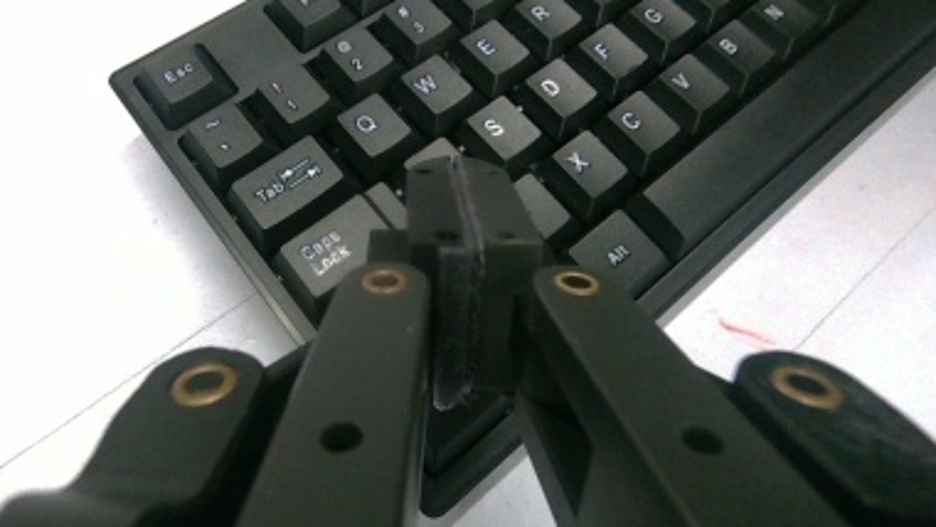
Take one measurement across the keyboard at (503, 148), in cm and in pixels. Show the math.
Physical size ≈ 16.7 cm
Opposite edges: (156, 148), (838, 148)
Size in the image = 838 - 156 = 682 px
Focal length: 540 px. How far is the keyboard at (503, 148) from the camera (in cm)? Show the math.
Depth = focal length · physical size / size in the image = 540 · 16.7 / 682 = 13.2 cm
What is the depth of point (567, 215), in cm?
11.8
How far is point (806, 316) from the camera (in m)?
0.130
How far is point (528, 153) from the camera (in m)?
0.124
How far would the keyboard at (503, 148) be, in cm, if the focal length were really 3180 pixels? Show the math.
Depth = focal length · physical size / size in the image = 3180 · 16.7 / 682 = 77.9 cm
